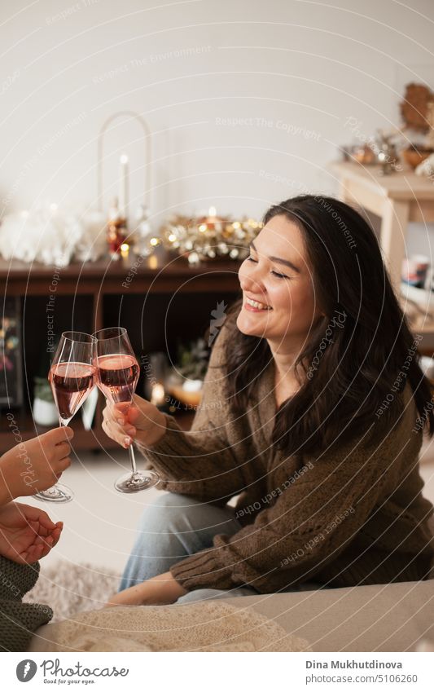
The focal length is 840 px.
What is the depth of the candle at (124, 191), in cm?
197.9
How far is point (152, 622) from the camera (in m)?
1.04
